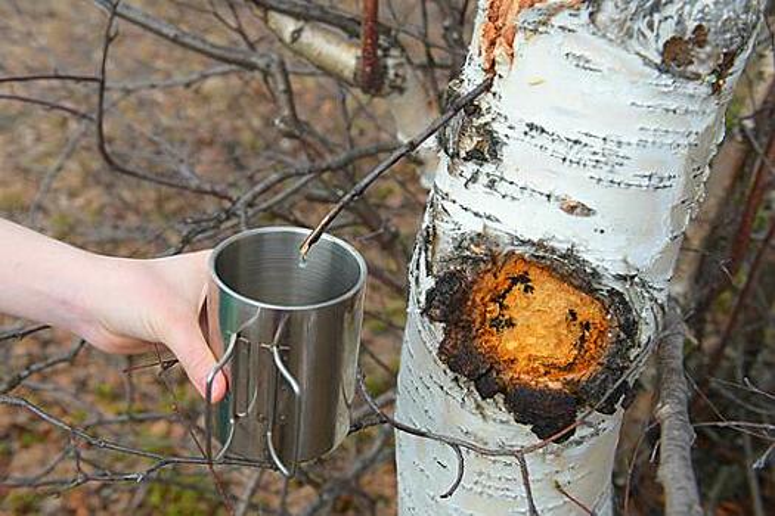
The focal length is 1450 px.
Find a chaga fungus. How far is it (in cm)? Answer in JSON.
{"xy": [524, 338], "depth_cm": 71.9}
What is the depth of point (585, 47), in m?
0.657
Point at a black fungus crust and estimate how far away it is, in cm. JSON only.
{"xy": [486, 375], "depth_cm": 71.6}
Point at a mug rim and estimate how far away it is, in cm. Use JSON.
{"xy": [287, 230], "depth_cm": 74.7}
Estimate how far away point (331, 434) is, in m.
0.741
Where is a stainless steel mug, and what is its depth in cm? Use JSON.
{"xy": [282, 345], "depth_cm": 68.6}
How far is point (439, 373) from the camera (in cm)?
73.9
